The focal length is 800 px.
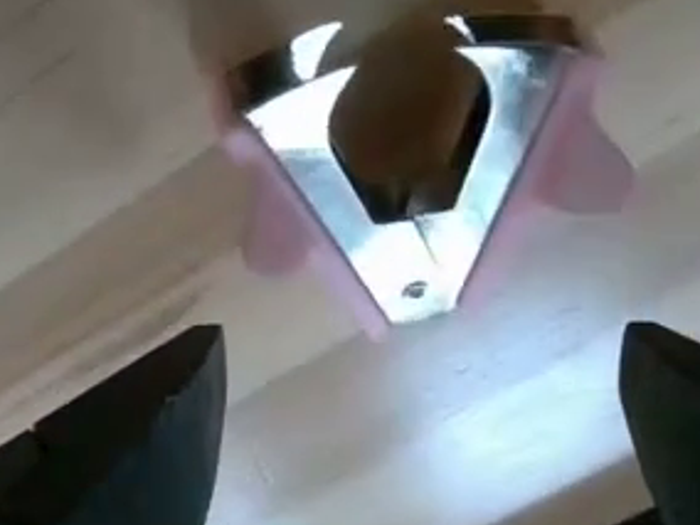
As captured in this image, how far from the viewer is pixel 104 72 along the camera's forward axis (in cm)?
10.0

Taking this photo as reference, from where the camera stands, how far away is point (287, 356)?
0.444 ft

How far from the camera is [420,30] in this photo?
0.10 m

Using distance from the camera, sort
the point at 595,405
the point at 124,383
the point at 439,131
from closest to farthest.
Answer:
the point at 124,383 → the point at 439,131 → the point at 595,405

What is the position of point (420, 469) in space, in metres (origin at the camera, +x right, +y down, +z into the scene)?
(0.014, 0.042, 0.165)

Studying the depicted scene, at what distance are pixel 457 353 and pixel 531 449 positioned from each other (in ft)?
0.12

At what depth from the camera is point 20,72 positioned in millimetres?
98

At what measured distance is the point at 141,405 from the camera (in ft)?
0.27

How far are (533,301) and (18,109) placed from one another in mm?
88

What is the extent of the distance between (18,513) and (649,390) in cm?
7.2

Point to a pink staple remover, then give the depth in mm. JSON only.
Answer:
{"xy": [405, 166], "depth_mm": 116}

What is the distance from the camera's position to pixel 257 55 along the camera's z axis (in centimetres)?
10.2

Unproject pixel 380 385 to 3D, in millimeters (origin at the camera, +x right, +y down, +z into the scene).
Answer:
(6, 22, 146)

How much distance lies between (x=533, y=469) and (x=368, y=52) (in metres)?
0.11

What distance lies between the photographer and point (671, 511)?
96mm

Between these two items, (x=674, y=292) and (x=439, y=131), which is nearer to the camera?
(x=439, y=131)

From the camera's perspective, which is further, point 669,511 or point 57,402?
point 57,402

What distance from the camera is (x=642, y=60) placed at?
111mm
